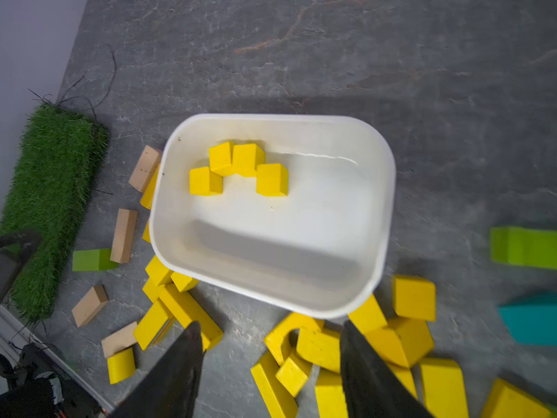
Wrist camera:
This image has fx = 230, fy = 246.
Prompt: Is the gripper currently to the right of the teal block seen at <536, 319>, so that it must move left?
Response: no

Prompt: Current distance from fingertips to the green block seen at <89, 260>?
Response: The green block seen at <89, 260> is 370 millimetres away.

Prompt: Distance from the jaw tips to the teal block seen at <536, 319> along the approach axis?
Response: 67 millimetres along the approach axis.

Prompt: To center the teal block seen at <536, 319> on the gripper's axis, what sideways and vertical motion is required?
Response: To center the teal block seen at <536, 319> on the tool axis, the gripper moves 212 millimetres right and 73 millimetres down.

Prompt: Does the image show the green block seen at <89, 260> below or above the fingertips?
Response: In the image, the green block seen at <89, 260> is above the fingertips.

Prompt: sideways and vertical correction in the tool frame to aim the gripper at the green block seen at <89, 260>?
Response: The alignment correction needed for the green block seen at <89, 260> in gripper coordinates is 269 millimetres left and 139 millimetres down.

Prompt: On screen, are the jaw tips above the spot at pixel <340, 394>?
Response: Yes.

